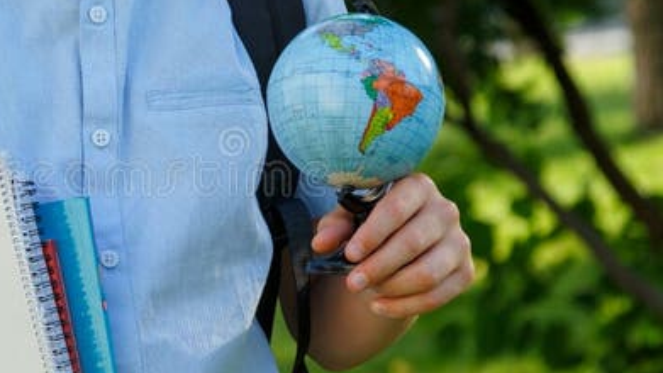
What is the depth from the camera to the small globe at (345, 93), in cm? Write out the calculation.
Edges: (355, 12), (355, 194)
Actual span across the view ≈ 11.2 cm
Span in pixels = 194 − 12 = 182 px
Focal length ≈ 3900 px
Depth = focal length × actual span ÷ span in pixels = 3900 × 11.2 ÷ 182 = 240.0 cm
